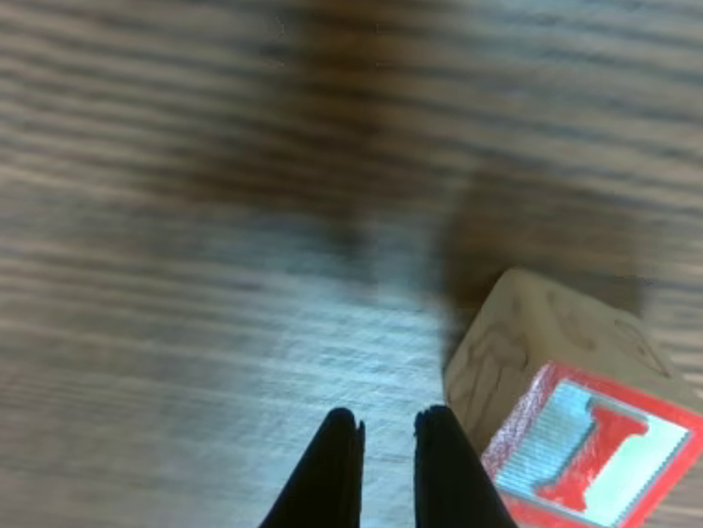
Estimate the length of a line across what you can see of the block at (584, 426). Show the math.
Actual size ≈ 4.1 cm
Endpoints: (469, 328), (663, 493)
Size in pixels = √((663 - 469)² + (493 - 328)²) = 255 px
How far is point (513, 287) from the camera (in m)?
0.107
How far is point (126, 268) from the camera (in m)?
0.114
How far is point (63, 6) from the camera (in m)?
0.096
